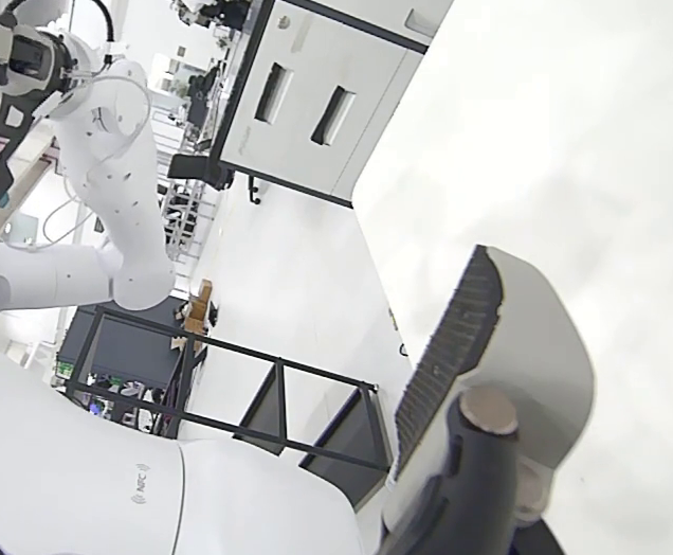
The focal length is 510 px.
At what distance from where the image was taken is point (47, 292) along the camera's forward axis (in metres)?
0.59

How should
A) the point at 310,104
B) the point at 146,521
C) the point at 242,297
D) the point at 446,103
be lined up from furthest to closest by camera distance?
the point at 242,297, the point at 310,104, the point at 446,103, the point at 146,521

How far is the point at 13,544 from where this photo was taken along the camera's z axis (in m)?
0.34

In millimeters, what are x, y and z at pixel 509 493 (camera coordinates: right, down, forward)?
(23, 29, 75)

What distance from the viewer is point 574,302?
0.40 metres

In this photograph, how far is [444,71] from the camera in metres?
0.67

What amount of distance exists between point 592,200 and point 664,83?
90mm

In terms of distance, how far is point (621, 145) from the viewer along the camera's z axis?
398 millimetres

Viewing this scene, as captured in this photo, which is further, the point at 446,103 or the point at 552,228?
the point at 446,103

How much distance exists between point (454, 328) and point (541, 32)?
0.52 metres

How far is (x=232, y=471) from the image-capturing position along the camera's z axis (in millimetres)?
479

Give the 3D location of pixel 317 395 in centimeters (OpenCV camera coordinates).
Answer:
(-10.3, 57.1, 254.7)

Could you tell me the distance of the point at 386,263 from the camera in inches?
26.47

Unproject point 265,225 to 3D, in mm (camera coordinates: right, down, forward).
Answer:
(-638, -471, 4412)

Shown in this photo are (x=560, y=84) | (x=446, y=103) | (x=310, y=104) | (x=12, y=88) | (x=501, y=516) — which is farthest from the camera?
(x=310, y=104)

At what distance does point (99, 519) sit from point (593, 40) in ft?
1.85

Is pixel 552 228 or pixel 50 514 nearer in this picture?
pixel 50 514

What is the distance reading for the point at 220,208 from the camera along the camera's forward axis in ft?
18.79

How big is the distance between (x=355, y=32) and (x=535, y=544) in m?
0.99

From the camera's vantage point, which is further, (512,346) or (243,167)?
(243,167)

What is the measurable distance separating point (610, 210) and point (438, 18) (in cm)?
68.0

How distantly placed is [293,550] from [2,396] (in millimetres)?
290

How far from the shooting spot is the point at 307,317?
3013 millimetres
